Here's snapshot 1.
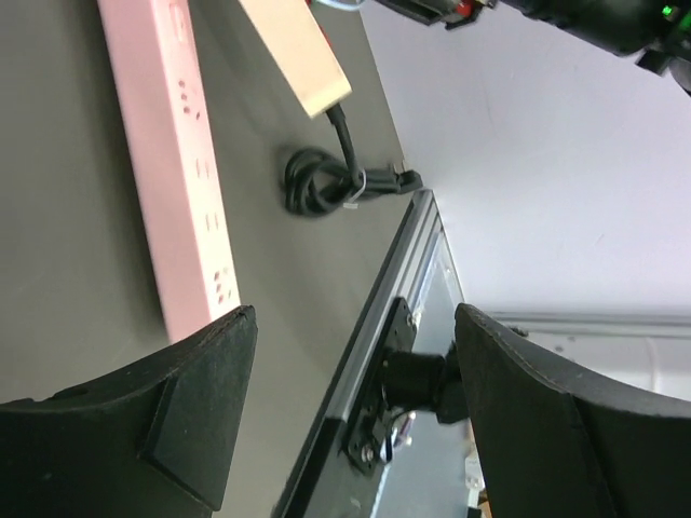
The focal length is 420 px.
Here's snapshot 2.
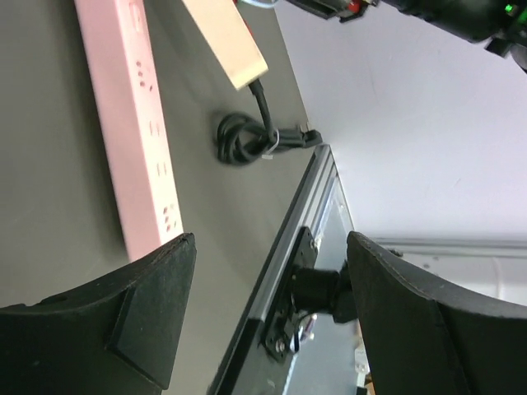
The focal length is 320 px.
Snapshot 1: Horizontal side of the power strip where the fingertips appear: right
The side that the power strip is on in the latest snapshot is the left.
